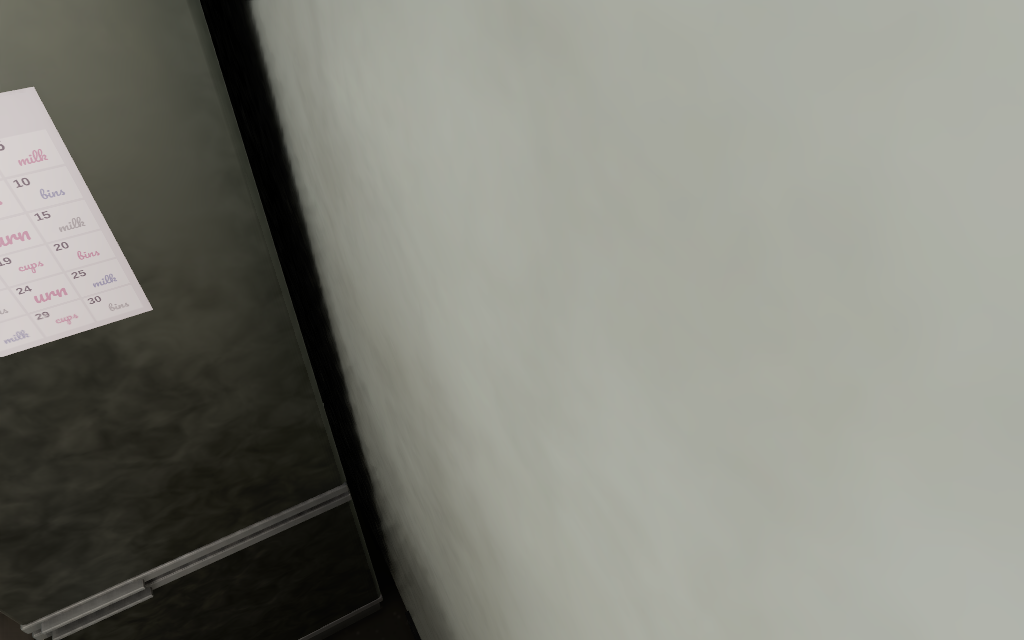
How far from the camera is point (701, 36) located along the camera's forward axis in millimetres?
160

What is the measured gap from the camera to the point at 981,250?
4.67 inches

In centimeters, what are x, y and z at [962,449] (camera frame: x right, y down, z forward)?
(9.3, 2.7, 13.6)

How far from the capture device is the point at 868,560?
0.561ft

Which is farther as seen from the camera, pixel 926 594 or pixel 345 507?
pixel 345 507

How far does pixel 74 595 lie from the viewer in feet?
3.82

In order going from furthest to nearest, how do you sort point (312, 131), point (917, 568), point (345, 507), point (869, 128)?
point (345, 507) > point (312, 131) > point (917, 568) > point (869, 128)

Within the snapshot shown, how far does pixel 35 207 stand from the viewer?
0.70 m

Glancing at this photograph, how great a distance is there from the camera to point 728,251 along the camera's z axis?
17.8 centimetres

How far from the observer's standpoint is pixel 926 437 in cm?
14.2

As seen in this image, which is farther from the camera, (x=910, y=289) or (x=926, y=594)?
(x=926, y=594)

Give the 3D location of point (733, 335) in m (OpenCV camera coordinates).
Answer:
(0.063, 0.004, 0.188)

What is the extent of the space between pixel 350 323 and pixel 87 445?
1.443 feet

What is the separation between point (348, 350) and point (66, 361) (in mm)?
363

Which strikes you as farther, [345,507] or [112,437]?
[345,507]

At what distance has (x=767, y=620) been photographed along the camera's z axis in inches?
8.81

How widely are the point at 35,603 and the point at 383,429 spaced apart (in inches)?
28.59

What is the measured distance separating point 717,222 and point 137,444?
1.06 meters

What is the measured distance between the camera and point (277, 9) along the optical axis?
600 mm

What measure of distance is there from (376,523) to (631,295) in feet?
5.68

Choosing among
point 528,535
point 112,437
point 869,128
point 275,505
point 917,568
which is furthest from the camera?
point 275,505

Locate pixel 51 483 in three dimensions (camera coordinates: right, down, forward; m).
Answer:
(-0.678, 0.241, 0.967)

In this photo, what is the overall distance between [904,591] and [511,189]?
20.1 centimetres
